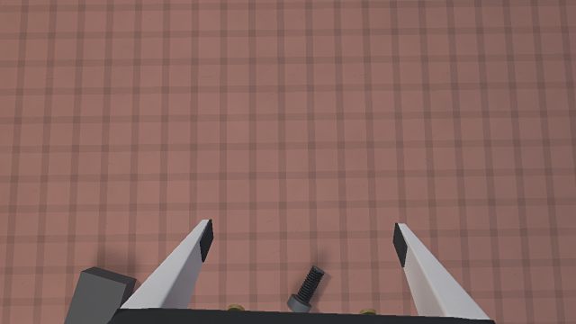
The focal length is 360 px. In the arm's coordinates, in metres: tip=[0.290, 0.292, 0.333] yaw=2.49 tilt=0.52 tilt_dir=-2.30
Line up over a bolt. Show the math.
Bolt: at (306, 292)
Where the gripper would land: (292, 209)
Gap right in the picture ≈ 0.015 m
Gap up in the picture ≈ -0.084 m
Picture right, in the arm's axes = (cos(yaw), sin(yaw)) = (cos(2.49), sin(2.49)) = (-0.795, 0.606)
Picture up, in the arm's axes = (-sin(yaw), cos(yaw)) = (-0.606, -0.795)
Move = gap right × picture right + gap up × picture up = 0.015 × (-0.795, 0.606) + (-0.084) × (-0.606, -0.795) = (0.039, 0.076) m
New position = tip + move = (0.290, 0.292) + (0.039, 0.076) = (0.329, 0.368) m
Distance to move = √(0.039² + 0.076²) = 0.085 m
Lined up before the move (within 0.02 m)? 0.085 ≥ 0.02, so no
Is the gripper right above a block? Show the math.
Block: at (98, 296)
Where the gripper would land: (292, 209)
Gap right in the picture ≈ -0.196 m
Gap up in the picture ≈ -0.089 m
Picture right, in the arm's axes = (cos(yaw), sin(yaw)) = (cos(2.49), sin(2.49)) = (-0.795, 0.606)
Picture up, in the arm's axes = (-sin(yaw), cos(yaw)) = (-0.606, -0.795)
Move = gap right × picture right + gap up × picture up = -0.196 × (-0.795, 0.606) + (-0.089) × (-0.606, -0.795) = (0.210, -0.048) m
New position = tip + move = (0.290, 0.292) + (0.210, -0.048) = (0.500, 0.244) m
Distance to move = √(0.210² + (-0.048)²) = 0.215 m
Lined up (within 0.02 m)? 0.215 ≥ 0.02, so no
